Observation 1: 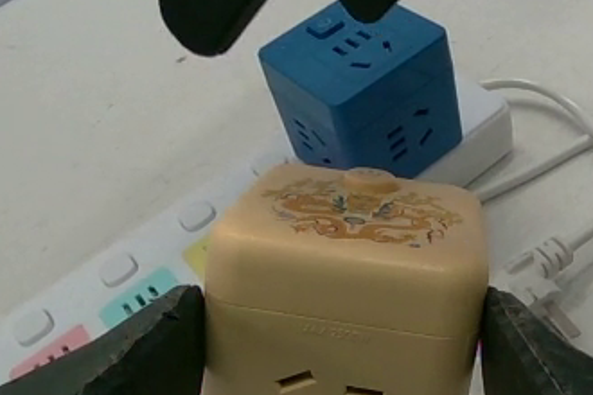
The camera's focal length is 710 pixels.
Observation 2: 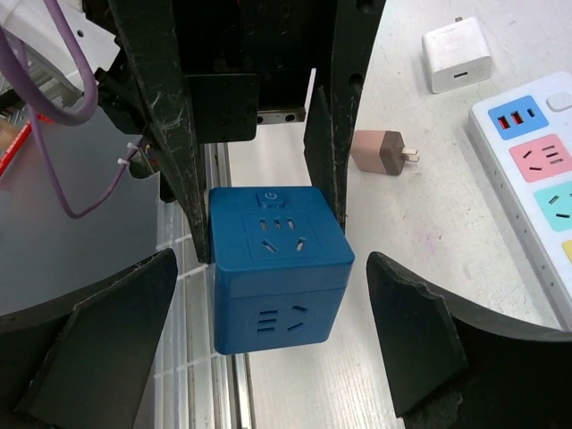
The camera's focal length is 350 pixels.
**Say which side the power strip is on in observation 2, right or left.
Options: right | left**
right

